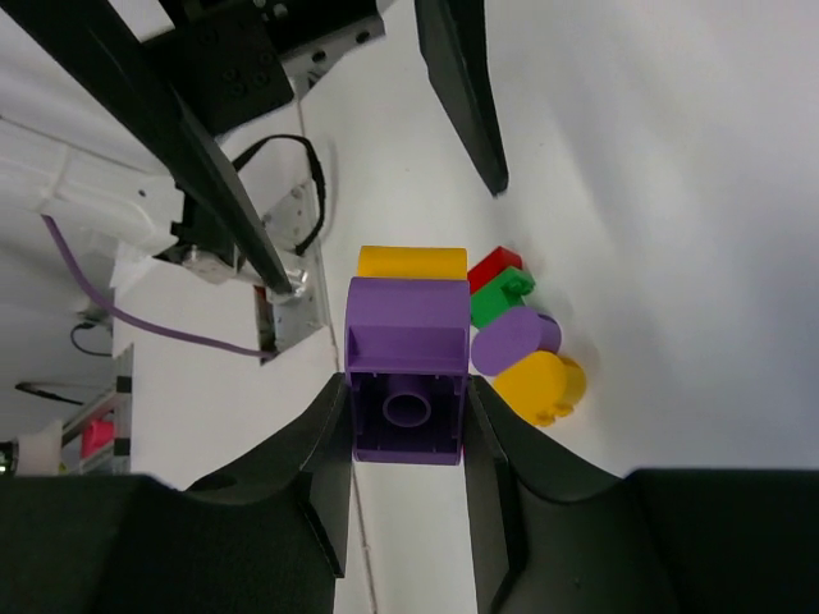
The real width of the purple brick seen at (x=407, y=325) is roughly 0.031 m.
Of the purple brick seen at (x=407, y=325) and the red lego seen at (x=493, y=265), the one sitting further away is the red lego.
